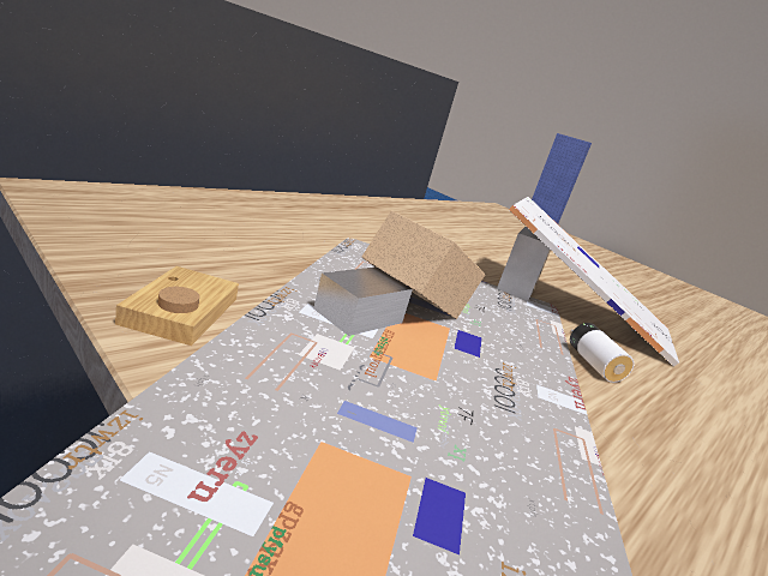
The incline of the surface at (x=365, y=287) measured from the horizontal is 0°.
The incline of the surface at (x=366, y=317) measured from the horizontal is 90°.
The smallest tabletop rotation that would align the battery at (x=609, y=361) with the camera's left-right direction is 79°.
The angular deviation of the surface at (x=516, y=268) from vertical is 0°.
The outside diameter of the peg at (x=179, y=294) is 2 centimeters.
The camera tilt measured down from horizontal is 22°.
